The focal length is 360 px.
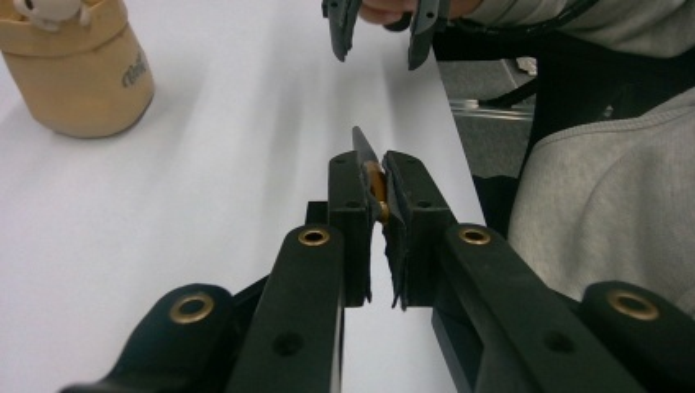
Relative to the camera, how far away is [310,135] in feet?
0.873

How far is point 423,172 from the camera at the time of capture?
0.103m

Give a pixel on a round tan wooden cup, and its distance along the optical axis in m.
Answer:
(77, 69), 0.213 m

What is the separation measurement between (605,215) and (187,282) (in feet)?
0.824

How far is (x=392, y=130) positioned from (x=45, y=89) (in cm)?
22.8

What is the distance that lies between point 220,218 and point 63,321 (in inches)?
3.49

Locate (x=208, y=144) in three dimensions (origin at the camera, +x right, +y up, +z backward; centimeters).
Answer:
(-9.9, 3.7, -25.2)

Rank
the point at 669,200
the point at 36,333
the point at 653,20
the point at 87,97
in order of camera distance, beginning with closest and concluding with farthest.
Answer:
the point at 36,333 < the point at 669,200 < the point at 87,97 < the point at 653,20

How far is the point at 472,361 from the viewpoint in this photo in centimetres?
7.0

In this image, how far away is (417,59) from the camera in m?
0.155

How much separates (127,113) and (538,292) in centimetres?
27.1

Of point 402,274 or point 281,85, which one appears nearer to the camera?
point 402,274

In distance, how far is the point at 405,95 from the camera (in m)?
0.306

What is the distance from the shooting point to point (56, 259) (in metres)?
0.191

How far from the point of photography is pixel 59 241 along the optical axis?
0.648 feet

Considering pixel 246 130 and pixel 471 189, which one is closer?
pixel 471 189

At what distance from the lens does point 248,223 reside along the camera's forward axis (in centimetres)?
21.3

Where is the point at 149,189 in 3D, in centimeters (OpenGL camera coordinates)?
(-12.5, 0.5, -22.5)
